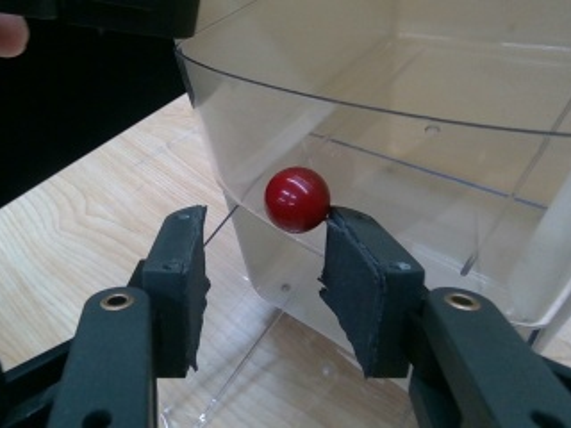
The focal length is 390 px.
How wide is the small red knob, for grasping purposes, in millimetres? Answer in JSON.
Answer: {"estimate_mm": 16}
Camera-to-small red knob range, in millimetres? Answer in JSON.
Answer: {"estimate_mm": 96}
